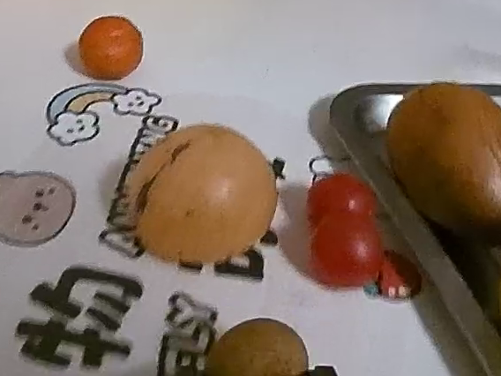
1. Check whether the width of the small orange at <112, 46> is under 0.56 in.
No
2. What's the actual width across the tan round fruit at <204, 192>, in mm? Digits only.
49
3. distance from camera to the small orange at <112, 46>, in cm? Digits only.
28.0
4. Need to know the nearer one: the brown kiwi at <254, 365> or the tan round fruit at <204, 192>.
brown kiwi
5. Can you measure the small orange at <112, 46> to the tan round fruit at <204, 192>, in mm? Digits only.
120
